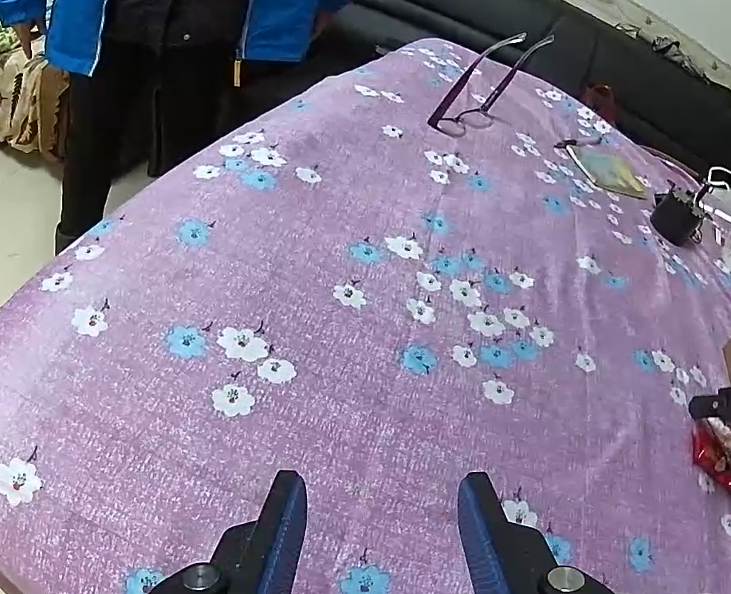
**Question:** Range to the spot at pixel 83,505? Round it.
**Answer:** Roughly 7 in from the viewpoint.

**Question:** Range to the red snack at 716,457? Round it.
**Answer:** Roughly 12 in from the viewpoint.

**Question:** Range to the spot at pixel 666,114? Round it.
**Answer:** Roughly 53 in from the viewpoint.

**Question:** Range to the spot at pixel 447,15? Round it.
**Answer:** Roughly 56 in from the viewpoint.

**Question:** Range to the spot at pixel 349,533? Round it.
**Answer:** Roughly 8 in from the viewpoint.

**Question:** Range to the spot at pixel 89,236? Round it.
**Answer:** Roughly 11 in from the viewpoint.

